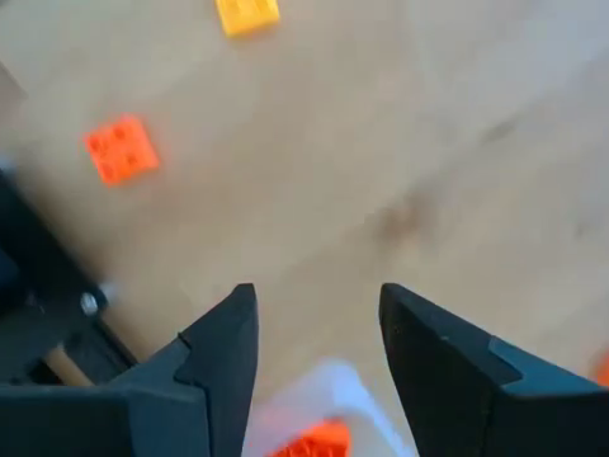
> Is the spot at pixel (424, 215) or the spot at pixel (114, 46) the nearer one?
spot at pixel (114, 46)
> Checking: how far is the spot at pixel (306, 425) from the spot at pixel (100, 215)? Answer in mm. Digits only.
212
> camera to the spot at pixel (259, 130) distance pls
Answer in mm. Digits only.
259
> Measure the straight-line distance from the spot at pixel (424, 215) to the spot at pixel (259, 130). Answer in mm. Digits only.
122
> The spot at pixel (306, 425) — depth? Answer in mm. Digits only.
306
